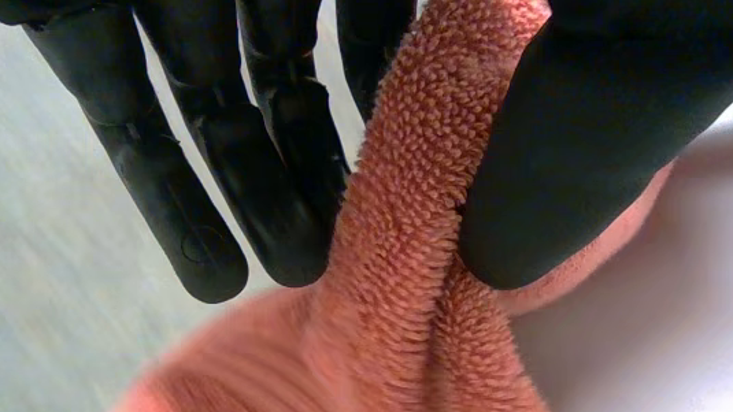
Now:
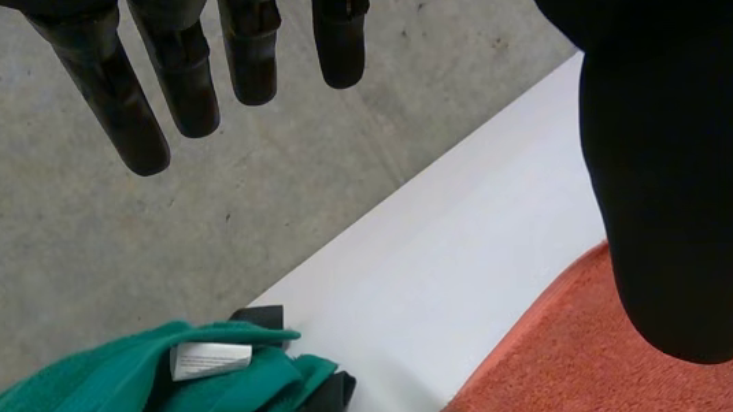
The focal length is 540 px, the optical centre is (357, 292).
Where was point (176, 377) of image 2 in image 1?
out of view
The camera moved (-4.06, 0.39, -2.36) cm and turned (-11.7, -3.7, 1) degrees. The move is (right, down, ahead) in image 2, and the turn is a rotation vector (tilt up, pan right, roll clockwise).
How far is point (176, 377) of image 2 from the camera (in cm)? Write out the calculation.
Match in image 1: out of view, so can't triangulate
Depth by eye ≈ 33.1 cm
